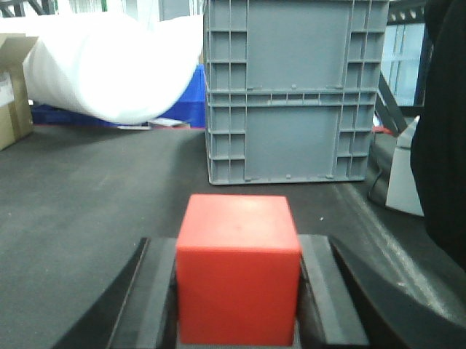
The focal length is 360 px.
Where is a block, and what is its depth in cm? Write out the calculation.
Pixel: (238, 249)
Edge pixels: (177, 268), (299, 271)
Span in pixels = √((299 - 177)² + (271 - 268)²) = 122 px
Real span ≈ 3.2 cm
Distance from the camera = focal length · real span / span in pixels = 360 · 3.2 / 122 = 9.4 cm
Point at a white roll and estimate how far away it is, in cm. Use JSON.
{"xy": [99, 65], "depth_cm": 115.4}
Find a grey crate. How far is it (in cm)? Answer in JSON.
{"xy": [266, 45], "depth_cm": 78.4}
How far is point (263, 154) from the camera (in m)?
0.87
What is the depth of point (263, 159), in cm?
87.1
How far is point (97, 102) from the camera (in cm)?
118.7
